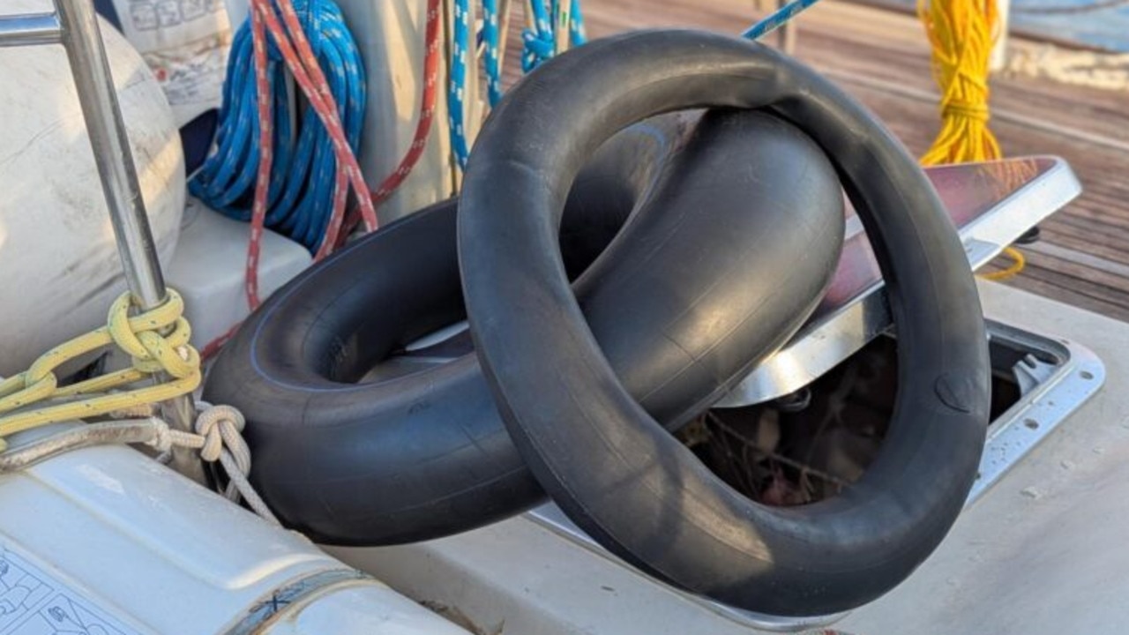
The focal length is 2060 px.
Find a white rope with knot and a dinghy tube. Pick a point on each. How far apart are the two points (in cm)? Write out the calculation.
White rope with knot: pixel (218, 449), depth: about 177.9 cm
Dinghy tube: pixel (625, 296), depth: about 168.2 cm
Offset across the image: about 37.2 cm
Depth offset = 177.9 - 168.2 = 9.7 cm
Straight-line distance = sqrt(offset across the image^2 + depth offset^2) = sqrt(37.2^2 + 9.7^2) = 38.4 cm
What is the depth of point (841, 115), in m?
1.869
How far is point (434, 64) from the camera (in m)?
2.153
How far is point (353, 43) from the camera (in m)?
2.157
